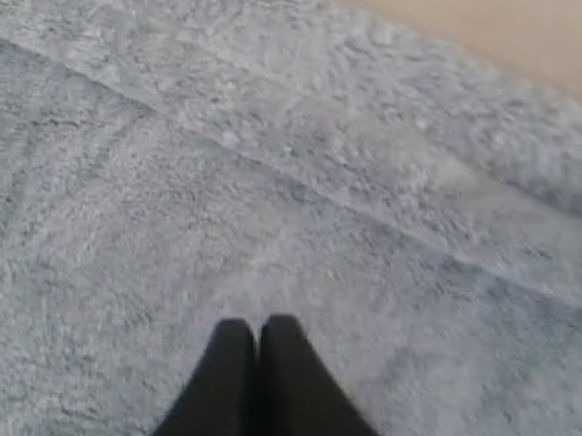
(1) Estimate the camera's range to pixel (134, 353). Roughly is fine.
Solution: around 0.20 metres
(2) Is pixel (455, 427) less than 0.3 metres out from the lens? True or false?
Solution: true
(3) Out of pixel (314, 329) and pixel (252, 390), which one is the farther away?
Solution: pixel (314, 329)
